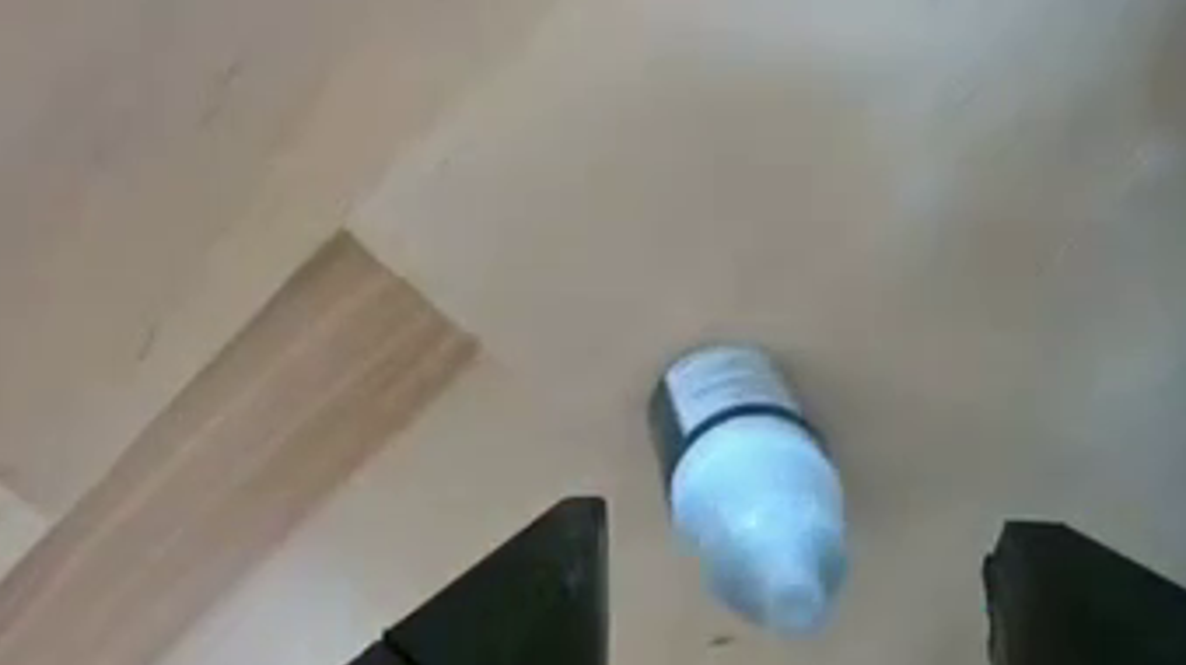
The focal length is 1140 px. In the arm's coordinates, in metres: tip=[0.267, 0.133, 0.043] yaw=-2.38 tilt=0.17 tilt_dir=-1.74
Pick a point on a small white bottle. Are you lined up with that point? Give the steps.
Small white bottle: at (746, 477)
Spot straight below the gripper: (793, 518)
Gap right in the image ≈ -0.004 m
Gap up in the image ≈ 0.002 m
Image right, in the arm's axes = (cos(yaw), sin(yaw)) = (cos(-2.38), sin(-2.38)) = (-0.724, -0.690)
Image up, in the arm's axes = (-sin(yaw), cos(yaw)) = (0.690, -0.724)
Move = gap right * image right + gap up * image up = -0.004 * (-0.724, -0.690) + 0.002 * (0.690, -0.724) = (0.004, 0.001) m
Target = tip + move = (0.267, 0.133) + (0.004, 0.001) = (0.271, 0.134) m
Distance to move = sqrt(0.004^2 + 0.001^2) = 0.004 m
Lined up (within 0.02 m)? 0.004 < 0.02, so yes
